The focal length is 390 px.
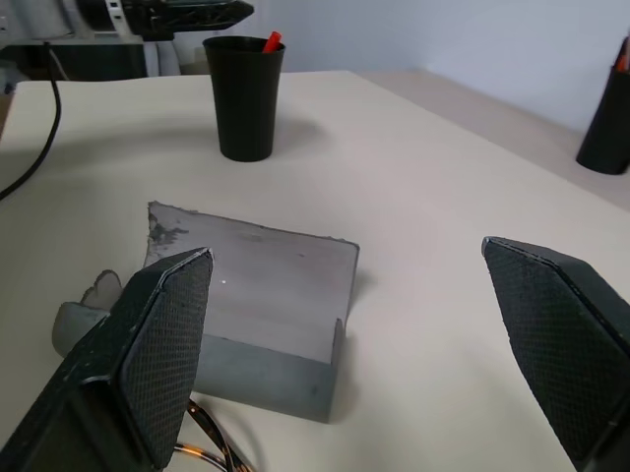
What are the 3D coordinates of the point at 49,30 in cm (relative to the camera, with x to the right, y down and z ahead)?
(-20.9, -16.6, 30.7)

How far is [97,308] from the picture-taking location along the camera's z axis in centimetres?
22.9

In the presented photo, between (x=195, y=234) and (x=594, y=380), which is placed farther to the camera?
(x=195, y=234)

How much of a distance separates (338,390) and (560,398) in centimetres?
15.7

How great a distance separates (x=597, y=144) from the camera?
49.1 cm

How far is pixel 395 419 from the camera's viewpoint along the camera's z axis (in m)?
0.20

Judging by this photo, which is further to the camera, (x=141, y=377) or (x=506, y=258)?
(x=506, y=258)

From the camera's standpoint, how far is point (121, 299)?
69 mm

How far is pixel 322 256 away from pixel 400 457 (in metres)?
0.12

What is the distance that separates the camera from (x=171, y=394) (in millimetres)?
72

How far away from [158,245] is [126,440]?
226 millimetres

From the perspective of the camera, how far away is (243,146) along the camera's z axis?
413 mm

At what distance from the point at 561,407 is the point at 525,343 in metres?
0.01

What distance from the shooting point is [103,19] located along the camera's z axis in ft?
1.04

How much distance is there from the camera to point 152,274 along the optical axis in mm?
75

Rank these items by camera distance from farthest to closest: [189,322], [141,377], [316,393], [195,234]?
[195,234] > [316,393] > [189,322] > [141,377]

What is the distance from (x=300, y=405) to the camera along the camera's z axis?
18.6cm

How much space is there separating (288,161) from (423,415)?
30.7 centimetres

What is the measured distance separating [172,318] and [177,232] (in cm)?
20.4

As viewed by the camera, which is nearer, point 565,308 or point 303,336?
point 565,308

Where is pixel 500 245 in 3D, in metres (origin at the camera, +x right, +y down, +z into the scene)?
(0.046, 0.002, 0.093)

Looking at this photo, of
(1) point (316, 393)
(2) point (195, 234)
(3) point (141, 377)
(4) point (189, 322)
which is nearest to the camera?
(3) point (141, 377)

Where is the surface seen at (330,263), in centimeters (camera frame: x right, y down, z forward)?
(1.3, 1.7, 25.3)
